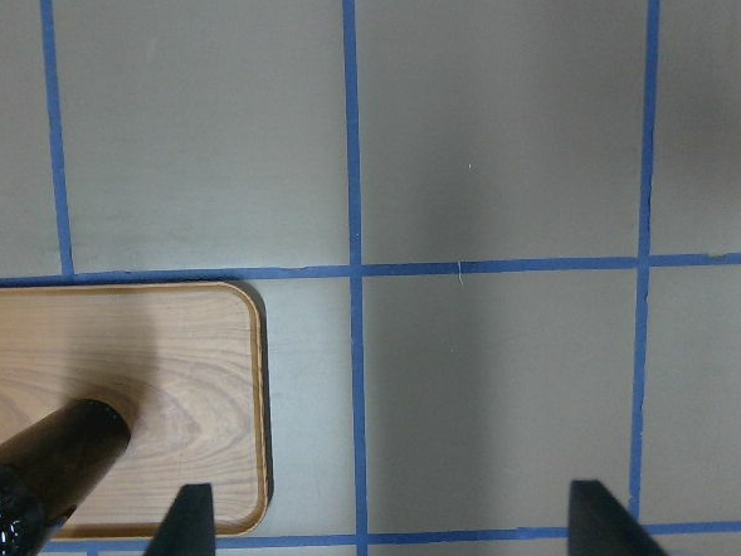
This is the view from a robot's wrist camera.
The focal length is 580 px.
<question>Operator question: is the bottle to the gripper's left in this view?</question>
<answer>yes</answer>
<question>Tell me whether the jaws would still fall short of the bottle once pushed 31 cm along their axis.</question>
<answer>no</answer>
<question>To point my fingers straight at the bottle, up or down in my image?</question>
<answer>down</answer>
